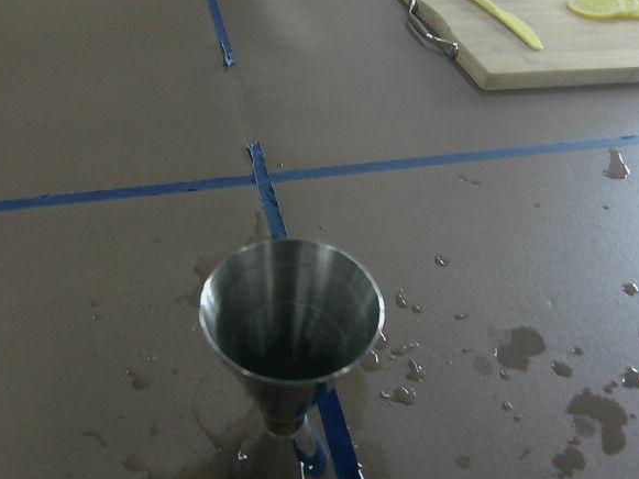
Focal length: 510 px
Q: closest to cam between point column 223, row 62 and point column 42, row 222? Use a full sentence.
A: For point column 223, row 62 versus point column 42, row 222, closer to the camera is point column 42, row 222.
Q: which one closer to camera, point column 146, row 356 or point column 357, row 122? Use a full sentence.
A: Of point column 146, row 356 and point column 357, row 122, the one in front from the camera's view is point column 146, row 356.
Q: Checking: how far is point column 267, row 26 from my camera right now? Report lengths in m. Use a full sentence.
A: Point column 267, row 26 has a depth from the camera of 0.507 m.
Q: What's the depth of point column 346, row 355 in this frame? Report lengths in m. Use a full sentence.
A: Point column 346, row 355 sits 0.150 m from the camera.
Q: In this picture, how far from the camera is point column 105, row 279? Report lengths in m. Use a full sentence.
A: Measured from the camera, point column 105, row 279 is 0.278 m away.
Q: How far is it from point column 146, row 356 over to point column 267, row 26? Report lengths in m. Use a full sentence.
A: Point column 146, row 356 and point column 267, row 26 sit about 0.373 m from each other.
